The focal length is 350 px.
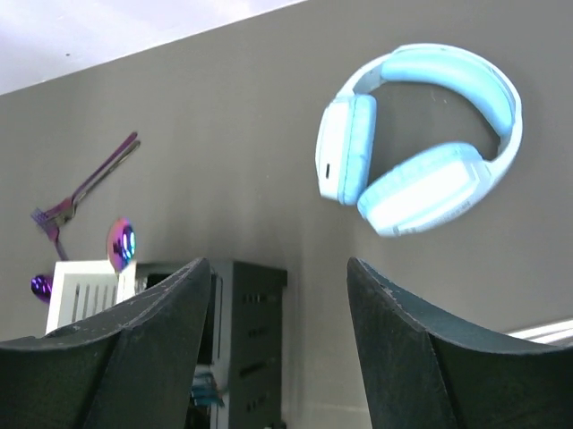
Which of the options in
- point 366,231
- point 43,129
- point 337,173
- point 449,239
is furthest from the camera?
point 43,129

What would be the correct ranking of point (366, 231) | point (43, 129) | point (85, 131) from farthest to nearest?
point (43, 129)
point (85, 131)
point (366, 231)

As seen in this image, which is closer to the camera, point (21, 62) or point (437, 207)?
point (437, 207)

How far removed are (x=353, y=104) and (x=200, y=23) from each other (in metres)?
0.336

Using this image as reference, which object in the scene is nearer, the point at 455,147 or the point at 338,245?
the point at 455,147

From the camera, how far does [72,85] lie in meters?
0.627

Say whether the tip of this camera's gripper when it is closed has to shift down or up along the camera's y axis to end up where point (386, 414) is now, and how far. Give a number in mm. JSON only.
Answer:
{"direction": "down", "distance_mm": 33}

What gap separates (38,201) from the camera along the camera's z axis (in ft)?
1.949

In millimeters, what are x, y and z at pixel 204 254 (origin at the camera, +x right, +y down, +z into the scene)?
(-107, 48, 460)

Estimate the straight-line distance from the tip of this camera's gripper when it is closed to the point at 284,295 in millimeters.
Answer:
273

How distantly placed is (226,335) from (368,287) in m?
0.203

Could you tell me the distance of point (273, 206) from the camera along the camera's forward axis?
1.442 ft

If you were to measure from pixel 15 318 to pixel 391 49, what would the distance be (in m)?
0.685

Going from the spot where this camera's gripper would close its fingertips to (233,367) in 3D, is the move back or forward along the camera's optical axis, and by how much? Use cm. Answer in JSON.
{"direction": "forward", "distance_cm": 13.5}

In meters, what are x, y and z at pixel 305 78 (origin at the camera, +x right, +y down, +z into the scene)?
(0.026, -0.184, 0.461)

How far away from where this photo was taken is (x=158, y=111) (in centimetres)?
54.0

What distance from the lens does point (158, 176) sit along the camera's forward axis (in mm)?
513

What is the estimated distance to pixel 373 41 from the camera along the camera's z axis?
0.438 m

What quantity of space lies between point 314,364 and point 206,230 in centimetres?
21.6

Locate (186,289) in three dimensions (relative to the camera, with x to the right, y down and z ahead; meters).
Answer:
(-0.032, 0.023, 0.111)

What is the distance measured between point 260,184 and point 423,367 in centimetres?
39.4

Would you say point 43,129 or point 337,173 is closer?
point 337,173

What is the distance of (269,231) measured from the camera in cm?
43.5

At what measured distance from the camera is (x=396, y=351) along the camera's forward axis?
8.6cm

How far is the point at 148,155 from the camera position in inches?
20.82

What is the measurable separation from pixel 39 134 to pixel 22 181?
0.091 meters

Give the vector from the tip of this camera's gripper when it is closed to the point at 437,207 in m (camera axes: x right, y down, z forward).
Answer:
(0.133, -0.028, 0.150)
